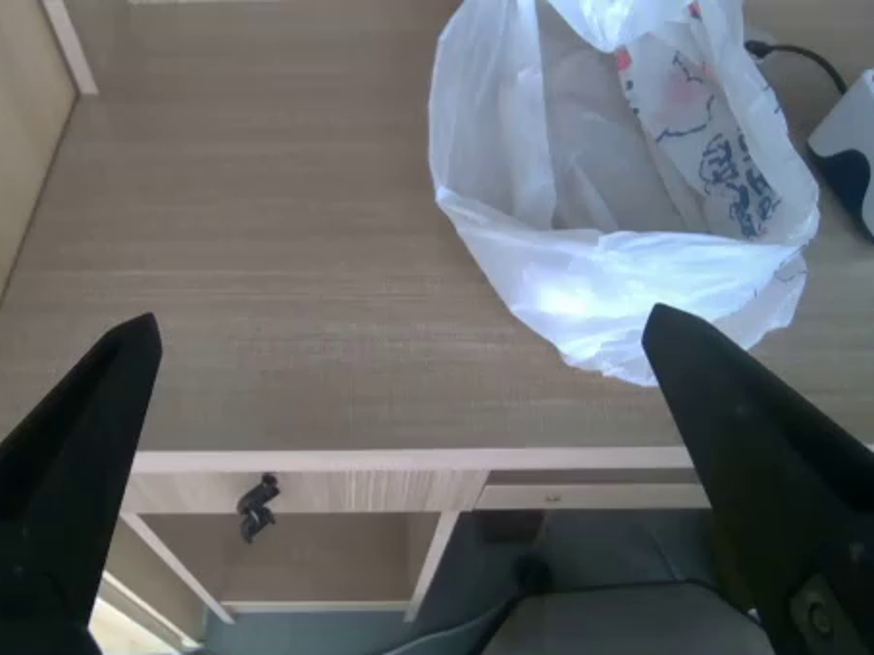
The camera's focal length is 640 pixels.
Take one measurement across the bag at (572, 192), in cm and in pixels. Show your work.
Real span ≈ 21.7 cm
Opposite edges: (436, 192), (817, 192)
Span in the image = 817 - 436 = 381 px
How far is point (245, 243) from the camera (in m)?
0.438
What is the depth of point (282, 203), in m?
0.461
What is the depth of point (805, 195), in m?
0.363
